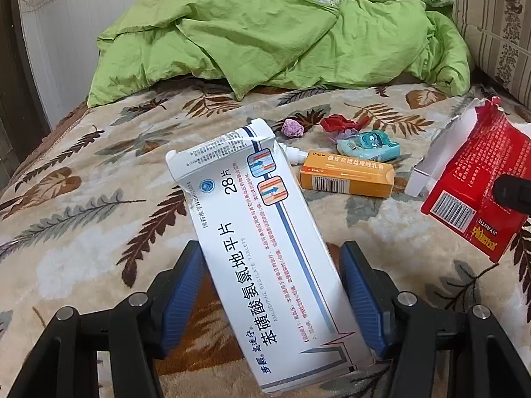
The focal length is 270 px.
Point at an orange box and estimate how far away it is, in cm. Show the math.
Pixel: (323, 171)
Opposite edges: (300, 169), (393, 180)
Size in the image = √((393 − 300)² + (180 − 169)²) = 94 px
Actual size ≈ 10.5 cm
Depth = focal length × actual size ÷ size in the image = 270 × 10.5 ÷ 94 = 30.2 cm
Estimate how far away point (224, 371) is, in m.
0.139
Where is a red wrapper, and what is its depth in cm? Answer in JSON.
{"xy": [495, 148], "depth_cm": 12.2}
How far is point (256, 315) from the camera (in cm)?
9.6
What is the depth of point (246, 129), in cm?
11.5
